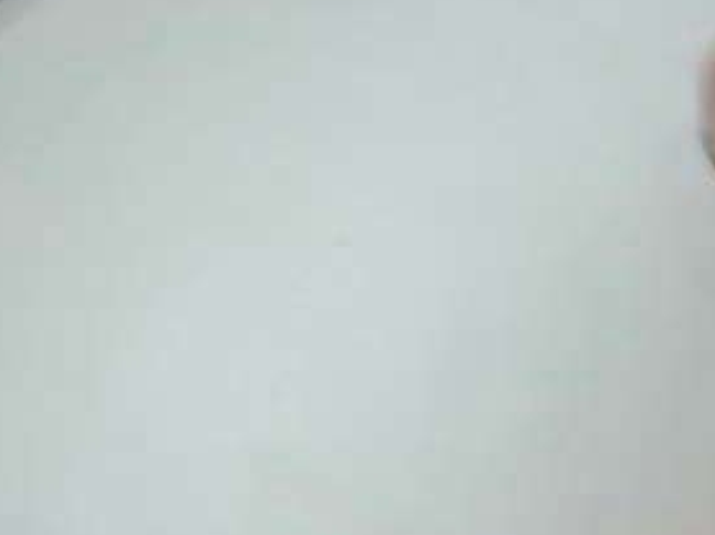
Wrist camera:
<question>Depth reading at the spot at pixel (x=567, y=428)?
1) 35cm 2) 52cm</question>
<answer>1</answer>
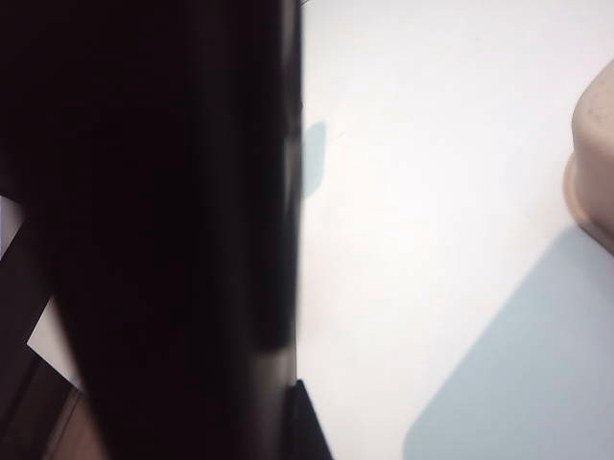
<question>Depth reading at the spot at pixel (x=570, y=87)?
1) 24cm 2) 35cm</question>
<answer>1</answer>
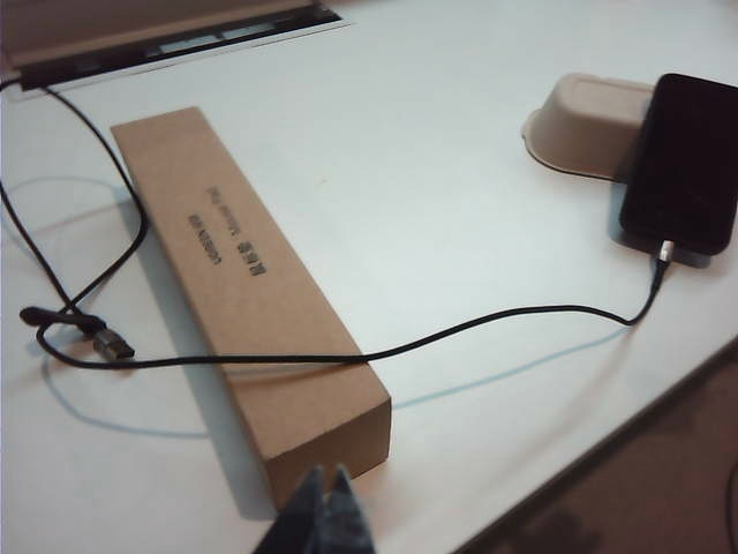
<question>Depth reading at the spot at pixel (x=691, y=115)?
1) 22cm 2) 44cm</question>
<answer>2</answer>
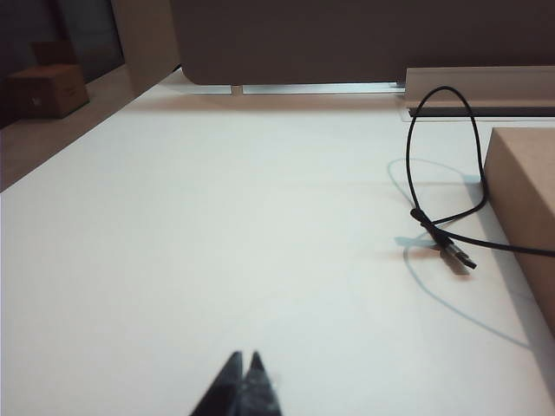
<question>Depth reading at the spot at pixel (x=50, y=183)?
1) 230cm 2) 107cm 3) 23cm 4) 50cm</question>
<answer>4</answer>
